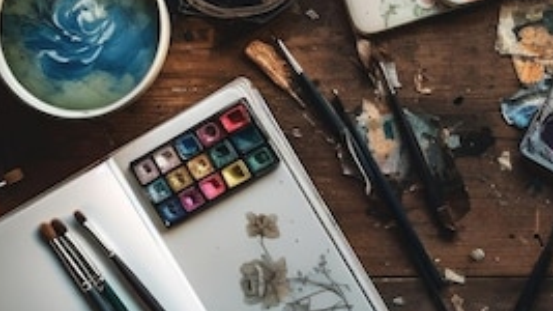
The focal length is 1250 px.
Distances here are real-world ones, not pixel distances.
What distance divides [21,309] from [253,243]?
203mm

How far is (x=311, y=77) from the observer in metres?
1.12

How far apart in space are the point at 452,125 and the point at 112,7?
318 mm

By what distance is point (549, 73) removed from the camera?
1112 millimetres

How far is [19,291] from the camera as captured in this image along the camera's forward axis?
107 cm

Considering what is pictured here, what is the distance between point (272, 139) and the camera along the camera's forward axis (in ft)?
3.53

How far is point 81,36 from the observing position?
3.58ft

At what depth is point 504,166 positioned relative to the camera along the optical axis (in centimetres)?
111

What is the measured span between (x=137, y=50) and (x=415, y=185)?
0.89 ft

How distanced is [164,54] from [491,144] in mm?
301

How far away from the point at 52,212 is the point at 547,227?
1.42ft

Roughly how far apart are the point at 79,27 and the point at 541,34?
1.34ft

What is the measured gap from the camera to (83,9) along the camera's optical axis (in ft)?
3.58

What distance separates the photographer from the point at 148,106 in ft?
3.70

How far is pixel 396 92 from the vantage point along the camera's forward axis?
112 centimetres

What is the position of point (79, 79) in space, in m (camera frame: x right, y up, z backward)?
(-0.17, 0.07, -1.09)

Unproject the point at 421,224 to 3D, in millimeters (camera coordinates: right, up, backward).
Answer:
(129, -61, -1115)

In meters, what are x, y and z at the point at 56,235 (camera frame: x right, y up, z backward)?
(-0.18, -0.07, -1.06)
